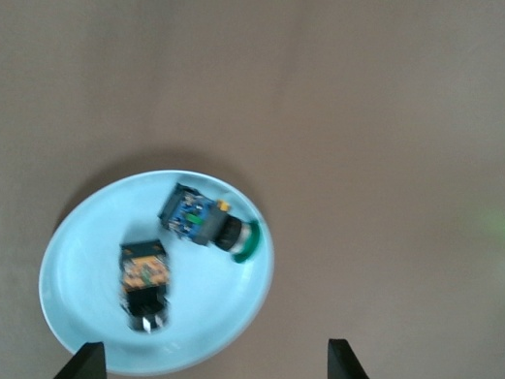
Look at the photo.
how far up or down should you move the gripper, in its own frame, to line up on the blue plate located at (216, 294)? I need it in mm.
down 36 mm
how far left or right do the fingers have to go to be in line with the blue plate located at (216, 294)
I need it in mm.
left 14 mm
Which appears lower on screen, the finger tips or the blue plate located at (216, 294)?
the finger tips
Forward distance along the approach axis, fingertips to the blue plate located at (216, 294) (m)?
~0.183 m
